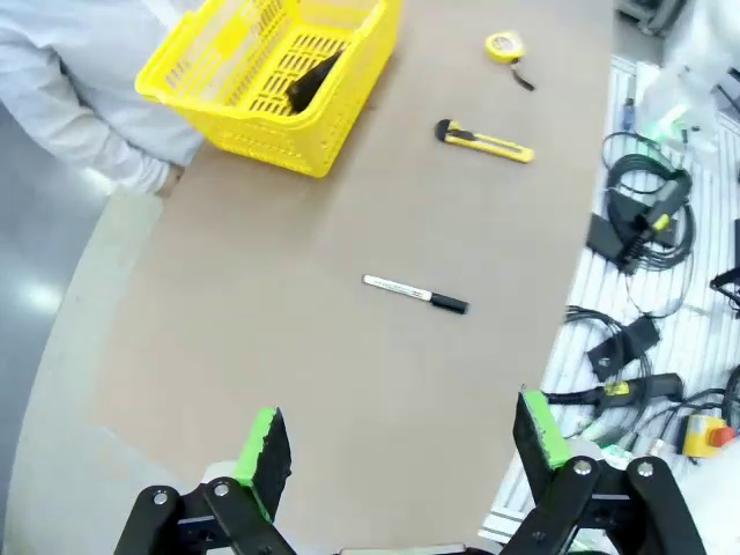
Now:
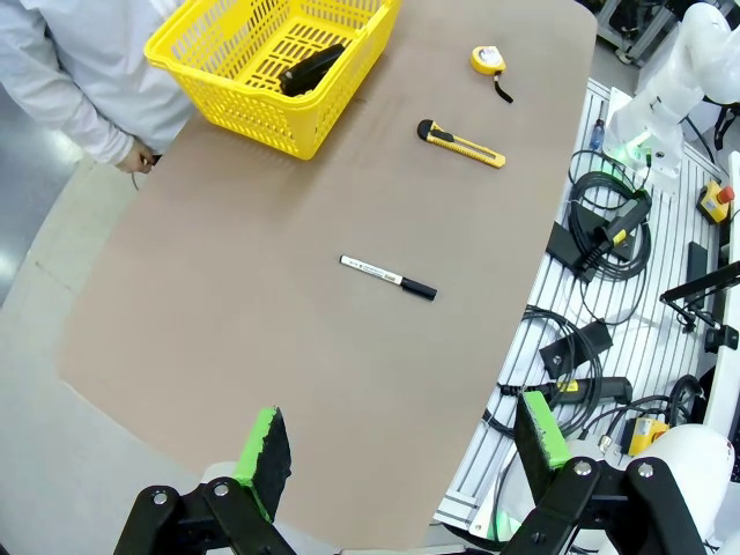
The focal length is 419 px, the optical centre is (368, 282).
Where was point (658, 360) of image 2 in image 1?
[712, 350]
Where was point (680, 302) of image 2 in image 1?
[730, 286]
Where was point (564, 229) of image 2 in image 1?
[604, 220]
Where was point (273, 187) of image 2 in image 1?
[289, 209]
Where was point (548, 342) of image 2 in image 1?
[595, 344]
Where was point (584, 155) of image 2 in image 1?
[617, 138]
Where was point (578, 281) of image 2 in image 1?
[623, 275]
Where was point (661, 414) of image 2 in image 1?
[717, 409]
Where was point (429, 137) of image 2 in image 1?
[448, 137]
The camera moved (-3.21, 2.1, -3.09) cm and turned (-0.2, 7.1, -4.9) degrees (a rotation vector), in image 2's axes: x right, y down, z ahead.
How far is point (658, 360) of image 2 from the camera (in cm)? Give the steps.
Match in image 1: (712, 350)
Lens distortion: too large to triangulate
Estimated depth ≈ 70.7 cm
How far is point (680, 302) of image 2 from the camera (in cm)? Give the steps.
Match in image 1: (730, 286)
Lens distortion: too large to triangulate
Estimated depth ≈ 73.3 cm
